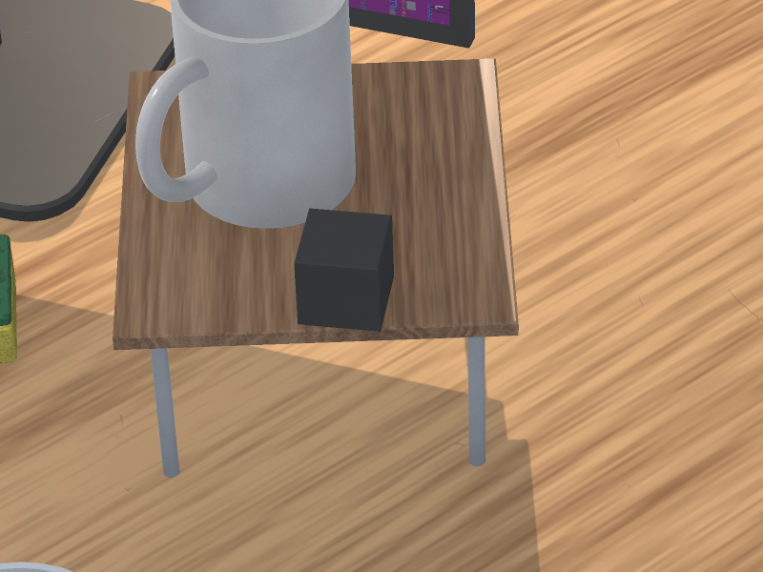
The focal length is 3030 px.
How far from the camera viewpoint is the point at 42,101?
1.48 meters

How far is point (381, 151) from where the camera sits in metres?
1.30

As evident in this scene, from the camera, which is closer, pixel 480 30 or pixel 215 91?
pixel 215 91

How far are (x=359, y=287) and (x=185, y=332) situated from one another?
0.07 meters

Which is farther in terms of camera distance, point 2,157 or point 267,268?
point 2,157

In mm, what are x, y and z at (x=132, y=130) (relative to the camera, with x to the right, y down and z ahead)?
(-109, -68, 1320)

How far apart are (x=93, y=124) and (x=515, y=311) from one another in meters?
0.32

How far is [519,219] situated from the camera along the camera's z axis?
1414mm

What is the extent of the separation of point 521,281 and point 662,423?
111mm

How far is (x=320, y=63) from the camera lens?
122.3 centimetres

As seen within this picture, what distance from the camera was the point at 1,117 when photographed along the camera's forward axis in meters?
1.47

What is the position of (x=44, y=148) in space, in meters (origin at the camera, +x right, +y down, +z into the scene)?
(-0.161, -0.066, 1.448)

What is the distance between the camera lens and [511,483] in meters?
1.28

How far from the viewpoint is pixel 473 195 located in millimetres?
1280

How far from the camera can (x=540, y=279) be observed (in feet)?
4.54

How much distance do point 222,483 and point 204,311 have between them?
95mm
